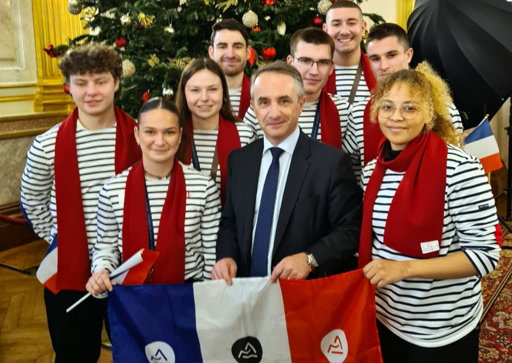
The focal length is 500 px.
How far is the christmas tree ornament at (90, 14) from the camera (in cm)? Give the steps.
Endpoints: (81, 12), (97, 12)
Real size ≈ 11.4 cm
Size in the image = 97 − 81 = 16 px
Distance = focal length × real size ÷ size in the image = 500 × 11.4 ÷ 16 = 356.2 cm
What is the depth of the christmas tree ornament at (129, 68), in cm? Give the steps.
Endpoints: (127, 59), (127, 77)
Real size ≈ 12.7 cm
Size in the image = 77 − 59 = 18 px
Distance = focal length × real size ÷ size in the image = 500 × 12.7 ÷ 18 = 352.8 cm
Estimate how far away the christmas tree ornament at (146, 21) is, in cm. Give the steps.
Endpoints: (137, 18), (153, 22)
Real size ≈ 11.8 cm
Size in the image = √((153 − 137)² + (22 − 18)²) = 16 px
Distance = focal length × real size ÷ size in the image = 500 × 11.8 ÷ 16 = 368.8 cm
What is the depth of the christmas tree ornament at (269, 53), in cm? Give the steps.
Endpoints: (261, 53), (276, 53)
Real size ≈ 10.8 cm
Size in the image = 276 − 261 = 15 px
Distance = focal length × real size ÷ size in the image = 500 × 10.8 ÷ 15 = 360.0 cm
